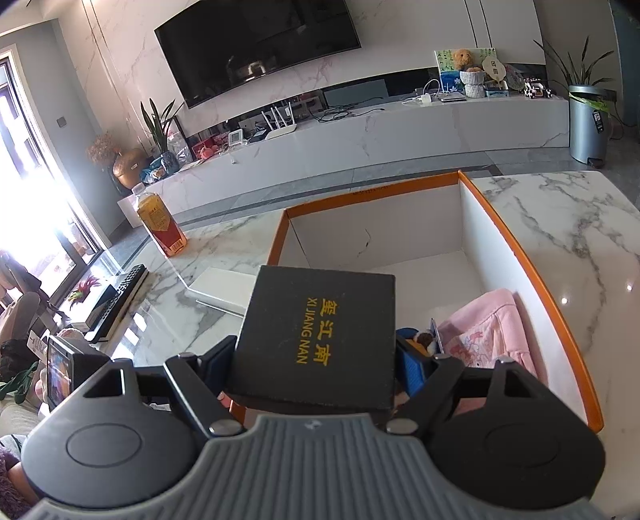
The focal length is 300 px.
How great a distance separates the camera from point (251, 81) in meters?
1.578

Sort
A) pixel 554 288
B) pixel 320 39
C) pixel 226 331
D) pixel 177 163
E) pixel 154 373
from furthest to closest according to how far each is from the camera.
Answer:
pixel 177 163 → pixel 320 39 → pixel 226 331 → pixel 554 288 → pixel 154 373

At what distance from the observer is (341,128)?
1497 millimetres

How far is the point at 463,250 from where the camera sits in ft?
1.154

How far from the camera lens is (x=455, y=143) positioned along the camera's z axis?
140.1 centimetres

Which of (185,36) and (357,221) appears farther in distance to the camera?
(185,36)

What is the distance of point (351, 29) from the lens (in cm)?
121.5

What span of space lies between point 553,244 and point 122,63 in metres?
2.641

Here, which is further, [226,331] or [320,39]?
[320,39]

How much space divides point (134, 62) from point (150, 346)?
2250 millimetres

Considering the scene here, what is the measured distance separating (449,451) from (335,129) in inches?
65.68

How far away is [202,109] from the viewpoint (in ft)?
5.769

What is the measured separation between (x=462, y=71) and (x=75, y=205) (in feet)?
9.828

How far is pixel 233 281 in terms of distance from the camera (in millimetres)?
421

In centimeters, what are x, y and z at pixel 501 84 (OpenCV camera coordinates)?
(103.7, -102.7, 118.6)

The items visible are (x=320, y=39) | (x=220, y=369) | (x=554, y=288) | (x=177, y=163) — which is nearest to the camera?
(x=220, y=369)

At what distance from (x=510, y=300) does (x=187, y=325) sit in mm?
419

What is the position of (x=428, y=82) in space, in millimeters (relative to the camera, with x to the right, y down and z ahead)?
(667, -1099, 1419)

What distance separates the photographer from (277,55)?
1395 millimetres

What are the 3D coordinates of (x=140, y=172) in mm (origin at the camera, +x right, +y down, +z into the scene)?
(-1368, -767, 1997)

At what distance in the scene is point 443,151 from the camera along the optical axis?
1.449m

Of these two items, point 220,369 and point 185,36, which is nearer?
point 220,369

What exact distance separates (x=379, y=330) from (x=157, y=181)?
2326 millimetres
